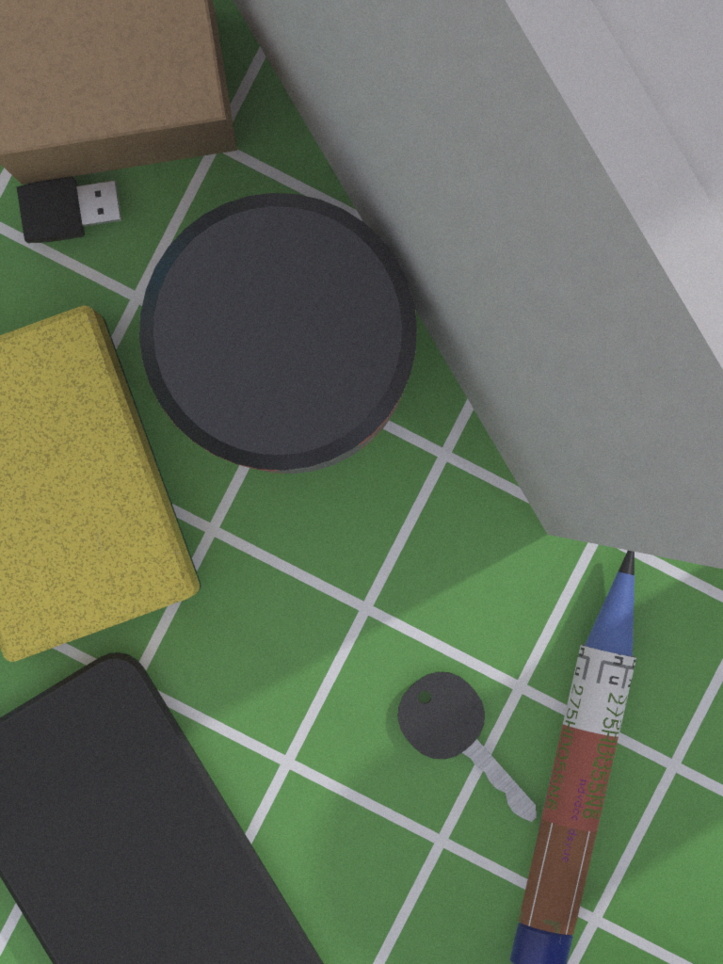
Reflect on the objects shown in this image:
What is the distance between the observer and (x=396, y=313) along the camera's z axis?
74.0 centimetres

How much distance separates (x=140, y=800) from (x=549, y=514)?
0.158 m

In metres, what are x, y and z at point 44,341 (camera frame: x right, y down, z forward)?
(-0.092, -0.041, 0.811)

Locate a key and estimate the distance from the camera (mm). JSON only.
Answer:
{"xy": [456, 731], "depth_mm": 846}

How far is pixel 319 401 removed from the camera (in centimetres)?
73.9

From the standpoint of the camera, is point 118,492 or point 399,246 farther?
point 118,492

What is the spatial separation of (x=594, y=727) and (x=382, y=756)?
0.066m

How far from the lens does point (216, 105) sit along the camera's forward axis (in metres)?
0.779

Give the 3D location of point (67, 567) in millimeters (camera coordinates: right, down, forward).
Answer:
(-85, 25, 810)

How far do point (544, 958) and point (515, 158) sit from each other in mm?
476

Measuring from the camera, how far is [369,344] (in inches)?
29.12

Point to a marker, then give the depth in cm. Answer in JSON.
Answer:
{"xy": [579, 780], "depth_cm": 83.2}

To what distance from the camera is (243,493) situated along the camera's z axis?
2.787 ft

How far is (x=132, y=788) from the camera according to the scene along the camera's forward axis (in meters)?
0.841

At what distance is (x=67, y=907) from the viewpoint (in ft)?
2.757

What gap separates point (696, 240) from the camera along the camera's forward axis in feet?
1.049

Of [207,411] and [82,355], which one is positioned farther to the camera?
[82,355]

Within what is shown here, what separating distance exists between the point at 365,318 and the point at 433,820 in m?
0.184

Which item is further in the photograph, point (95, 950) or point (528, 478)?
point (95, 950)
